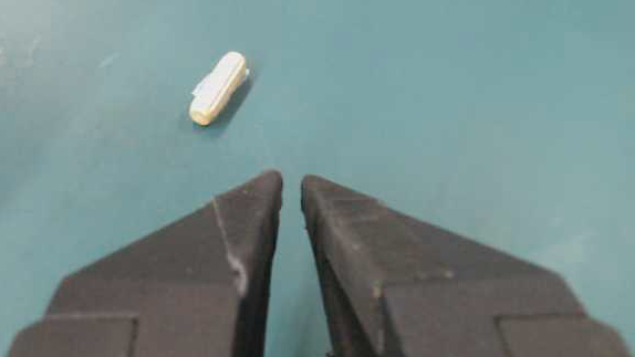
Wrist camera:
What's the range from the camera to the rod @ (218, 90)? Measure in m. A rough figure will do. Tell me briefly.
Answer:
From the lens, the rod @ (218, 90) is about 0.21 meters away.
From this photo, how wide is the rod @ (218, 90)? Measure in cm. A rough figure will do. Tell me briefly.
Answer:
The rod @ (218, 90) has a width of 1 centimeter.
